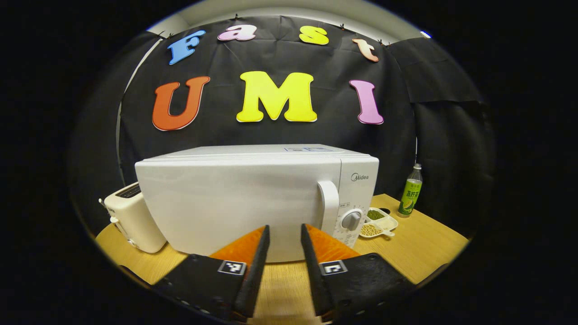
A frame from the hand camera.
Q1. At what distance from the camera does the white divided food tray at (377,222) appear? Measure in cm.
A1. 34

Q2. For this image, determine the depth of pixel (345,268). Measure in cm.
A2. 6

Q3. Is pixel (248,128) nearer to the point the photo was taken from than the white microwave at (244,203)?
A3. No.

